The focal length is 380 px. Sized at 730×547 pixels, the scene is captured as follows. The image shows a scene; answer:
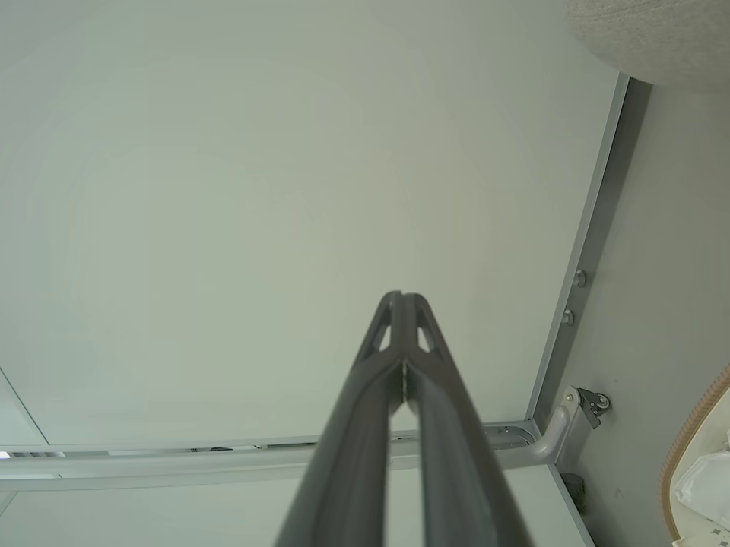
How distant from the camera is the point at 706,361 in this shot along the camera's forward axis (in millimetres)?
482

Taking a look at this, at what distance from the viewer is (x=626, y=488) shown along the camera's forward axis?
65.0 centimetres

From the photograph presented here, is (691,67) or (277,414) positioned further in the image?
(277,414)

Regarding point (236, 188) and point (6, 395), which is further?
point (6, 395)

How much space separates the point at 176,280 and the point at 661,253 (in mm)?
837

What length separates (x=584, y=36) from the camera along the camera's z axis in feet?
0.92

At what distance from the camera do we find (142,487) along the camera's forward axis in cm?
75.5

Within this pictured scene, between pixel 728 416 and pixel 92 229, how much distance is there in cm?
90.8

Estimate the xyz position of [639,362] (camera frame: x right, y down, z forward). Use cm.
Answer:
(48.4, 15.8, 61.3)

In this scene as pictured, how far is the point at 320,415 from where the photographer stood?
0.88m

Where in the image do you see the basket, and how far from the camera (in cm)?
(726, 380), 31.8 cm

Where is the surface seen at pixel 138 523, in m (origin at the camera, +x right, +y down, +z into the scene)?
(-0.418, 0.463, 0.693)

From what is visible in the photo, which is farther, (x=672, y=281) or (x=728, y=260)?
(x=672, y=281)

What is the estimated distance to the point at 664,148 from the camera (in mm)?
550

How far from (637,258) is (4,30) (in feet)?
3.40

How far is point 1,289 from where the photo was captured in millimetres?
688

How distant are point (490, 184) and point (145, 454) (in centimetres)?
92.5

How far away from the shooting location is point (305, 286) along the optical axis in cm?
72.4
